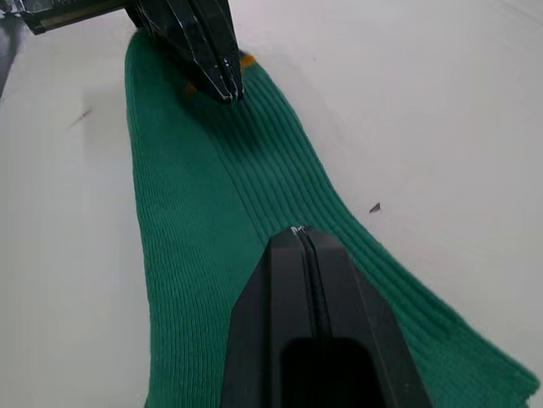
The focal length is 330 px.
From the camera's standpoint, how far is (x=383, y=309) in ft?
0.213

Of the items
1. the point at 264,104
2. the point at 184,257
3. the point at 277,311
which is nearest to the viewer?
the point at 277,311

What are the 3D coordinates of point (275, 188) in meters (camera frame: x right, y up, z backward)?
(0.002, 0.006, -0.130)

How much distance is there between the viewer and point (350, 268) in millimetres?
69

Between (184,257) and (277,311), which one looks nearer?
(277,311)

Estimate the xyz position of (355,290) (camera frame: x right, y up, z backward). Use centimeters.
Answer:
(1.6, -1.7, -6.5)

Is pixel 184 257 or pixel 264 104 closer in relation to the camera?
pixel 184 257

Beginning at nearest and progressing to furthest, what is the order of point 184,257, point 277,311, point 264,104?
point 277,311 < point 184,257 < point 264,104

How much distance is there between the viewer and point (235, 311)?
0.067 meters

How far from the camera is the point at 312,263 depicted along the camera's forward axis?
70mm

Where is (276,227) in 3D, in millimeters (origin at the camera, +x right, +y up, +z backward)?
(2, -9, -120)

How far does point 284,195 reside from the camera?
5.08 inches

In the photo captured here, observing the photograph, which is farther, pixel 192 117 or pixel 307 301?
pixel 192 117

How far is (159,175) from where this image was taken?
0.137 m

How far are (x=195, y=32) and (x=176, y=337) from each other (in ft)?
0.378

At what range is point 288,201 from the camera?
12.7cm

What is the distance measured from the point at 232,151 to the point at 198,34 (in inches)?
1.94

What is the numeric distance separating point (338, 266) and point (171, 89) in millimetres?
132

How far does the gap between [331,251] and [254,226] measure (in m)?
0.052

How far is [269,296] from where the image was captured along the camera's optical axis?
0.063m

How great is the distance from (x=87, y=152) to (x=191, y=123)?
0.066 meters

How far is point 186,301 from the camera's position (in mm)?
99
